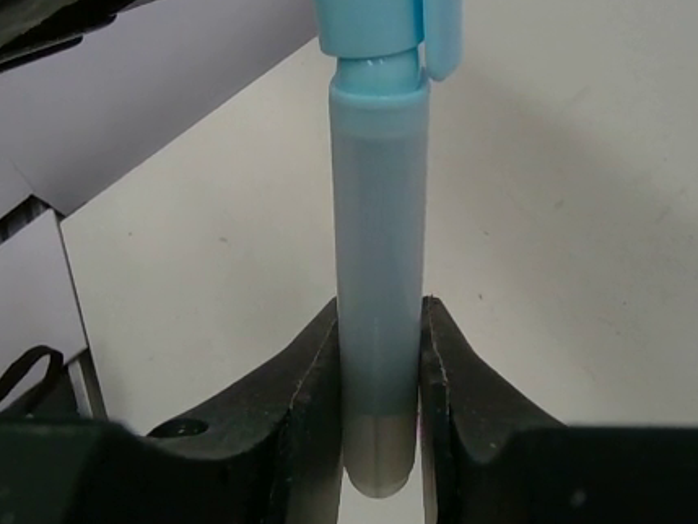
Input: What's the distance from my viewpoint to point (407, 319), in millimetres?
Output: 110 millimetres
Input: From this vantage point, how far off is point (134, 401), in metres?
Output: 0.481 metres
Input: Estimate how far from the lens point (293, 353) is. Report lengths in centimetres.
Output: 10.7 centimetres
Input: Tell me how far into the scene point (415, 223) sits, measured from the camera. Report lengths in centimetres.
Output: 10.2 centimetres
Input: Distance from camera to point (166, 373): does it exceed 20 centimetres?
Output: yes
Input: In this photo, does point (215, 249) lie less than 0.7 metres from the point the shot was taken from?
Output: yes
